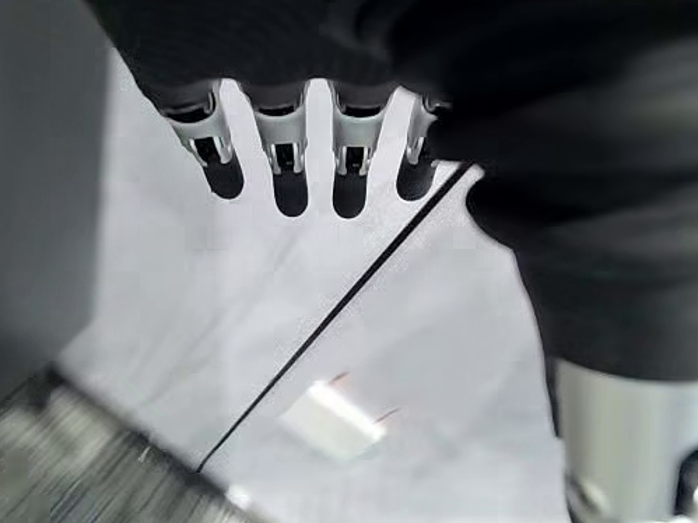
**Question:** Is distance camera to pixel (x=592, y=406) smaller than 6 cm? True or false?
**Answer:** false

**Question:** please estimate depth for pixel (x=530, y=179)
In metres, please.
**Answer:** 0.060

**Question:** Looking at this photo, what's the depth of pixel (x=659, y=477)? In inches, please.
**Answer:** 2.9

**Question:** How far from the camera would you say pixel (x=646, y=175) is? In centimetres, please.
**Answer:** 5.1

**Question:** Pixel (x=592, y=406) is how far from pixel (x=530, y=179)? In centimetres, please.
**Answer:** 4.1

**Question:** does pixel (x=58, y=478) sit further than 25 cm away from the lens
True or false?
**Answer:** true

